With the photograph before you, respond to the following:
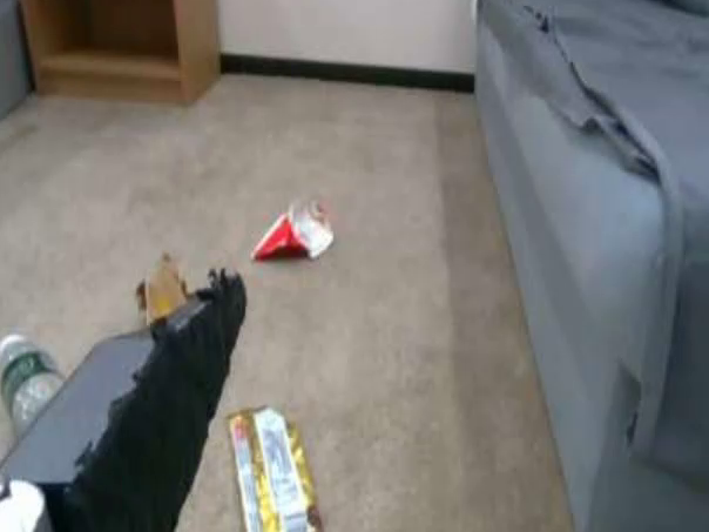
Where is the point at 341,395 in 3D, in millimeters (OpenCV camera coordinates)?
(-15, 126, 742)

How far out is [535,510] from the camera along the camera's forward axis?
598 millimetres

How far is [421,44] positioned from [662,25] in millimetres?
961

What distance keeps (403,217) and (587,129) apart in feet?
2.072

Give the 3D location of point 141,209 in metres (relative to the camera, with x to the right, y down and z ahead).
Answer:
(-0.395, -0.078, 1.144)

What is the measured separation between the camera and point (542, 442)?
0.676 meters

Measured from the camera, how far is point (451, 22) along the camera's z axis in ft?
5.885

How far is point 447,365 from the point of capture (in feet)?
2.587

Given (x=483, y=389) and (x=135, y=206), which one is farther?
(x=135, y=206)

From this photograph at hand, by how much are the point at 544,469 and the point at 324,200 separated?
2.228ft

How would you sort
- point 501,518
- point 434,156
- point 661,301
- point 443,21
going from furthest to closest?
point 443,21 > point 434,156 > point 501,518 > point 661,301

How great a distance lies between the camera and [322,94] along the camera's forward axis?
176.1cm

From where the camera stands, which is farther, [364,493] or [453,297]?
[453,297]

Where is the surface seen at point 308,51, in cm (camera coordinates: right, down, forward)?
(-13.8, -51.0, 187.0)

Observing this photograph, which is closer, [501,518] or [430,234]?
[501,518]

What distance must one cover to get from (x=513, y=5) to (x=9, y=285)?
3.005 feet

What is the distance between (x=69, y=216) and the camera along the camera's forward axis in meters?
1.109

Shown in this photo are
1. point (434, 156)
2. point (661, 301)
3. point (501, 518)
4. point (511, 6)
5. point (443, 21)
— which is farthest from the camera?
point (443, 21)

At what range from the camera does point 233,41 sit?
1889 millimetres

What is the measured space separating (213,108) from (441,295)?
0.939 metres

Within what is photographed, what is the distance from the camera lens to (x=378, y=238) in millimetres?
1069

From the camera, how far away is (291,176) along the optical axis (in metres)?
1.287

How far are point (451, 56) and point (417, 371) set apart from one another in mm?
1233
